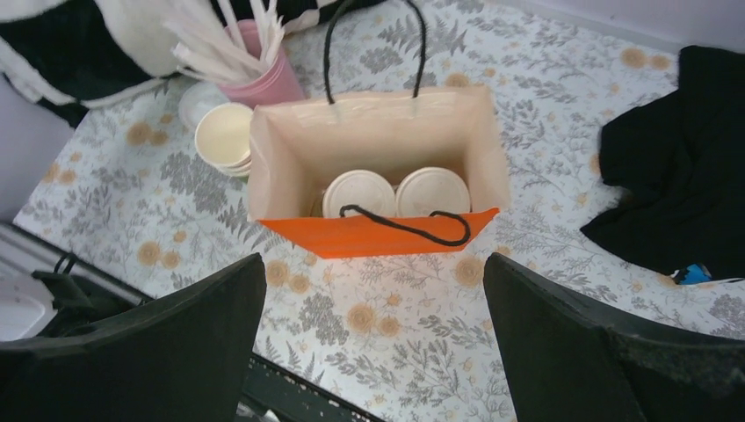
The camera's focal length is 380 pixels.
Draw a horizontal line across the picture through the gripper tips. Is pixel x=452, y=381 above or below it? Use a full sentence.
Pixel x=452, y=381 appears below the gripper tips in the picture.
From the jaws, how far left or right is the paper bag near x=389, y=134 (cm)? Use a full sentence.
Taken left-right from the claw, the paper bag near x=389, y=134 is located 1.5 cm right.
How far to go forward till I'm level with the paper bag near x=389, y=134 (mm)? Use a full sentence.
Counting only the direction the gripper points, the paper bag near x=389, y=134 is ahead of the jaw tips by 256 mm.
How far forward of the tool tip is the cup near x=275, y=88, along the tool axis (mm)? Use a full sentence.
For the fingertips to be even with the cup near x=275, y=88, the arm must advance 386 mm.
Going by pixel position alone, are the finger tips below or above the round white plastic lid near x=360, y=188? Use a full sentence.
The finger tips appear below the round white plastic lid near x=360, y=188 in the camera image.
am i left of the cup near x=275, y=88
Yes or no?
no
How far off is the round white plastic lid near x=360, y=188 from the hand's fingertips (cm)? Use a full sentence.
The round white plastic lid near x=360, y=188 sits 30.3 cm from the gripper's fingertips.
